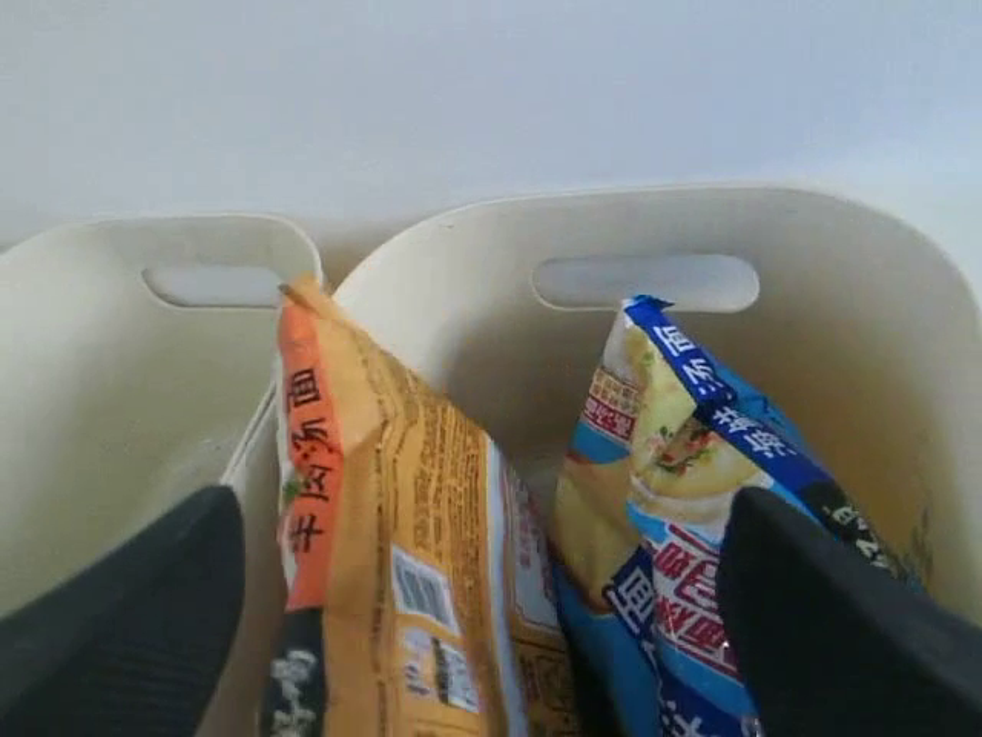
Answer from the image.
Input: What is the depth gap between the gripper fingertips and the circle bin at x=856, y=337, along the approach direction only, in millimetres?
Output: About 107 mm.
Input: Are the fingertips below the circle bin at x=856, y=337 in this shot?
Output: Yes.
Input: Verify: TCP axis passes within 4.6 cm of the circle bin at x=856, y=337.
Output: no
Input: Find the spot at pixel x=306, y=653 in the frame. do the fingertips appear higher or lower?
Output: Higher.
